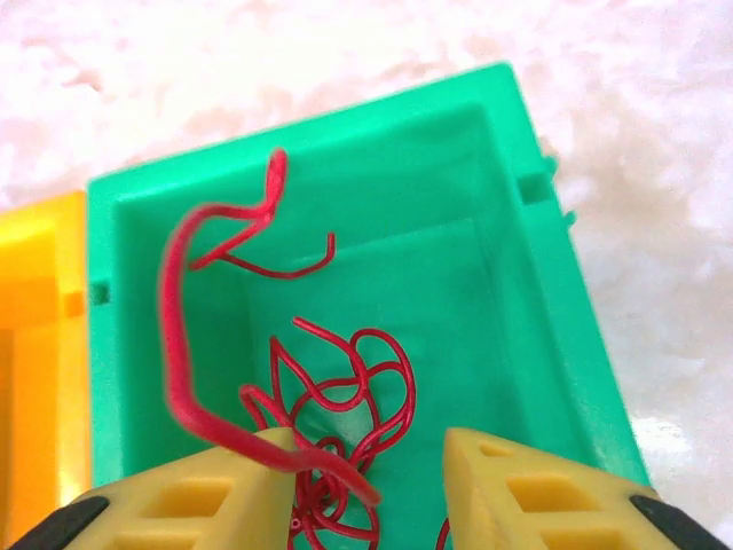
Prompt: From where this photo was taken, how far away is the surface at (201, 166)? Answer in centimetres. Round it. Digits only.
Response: 12

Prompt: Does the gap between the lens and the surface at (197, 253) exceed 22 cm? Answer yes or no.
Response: No

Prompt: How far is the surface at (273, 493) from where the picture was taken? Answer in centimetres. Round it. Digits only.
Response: 7

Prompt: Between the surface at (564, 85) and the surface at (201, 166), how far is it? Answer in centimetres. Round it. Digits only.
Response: 15

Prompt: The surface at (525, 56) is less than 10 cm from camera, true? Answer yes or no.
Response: No

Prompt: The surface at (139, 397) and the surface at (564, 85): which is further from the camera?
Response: surface at (564, 85)

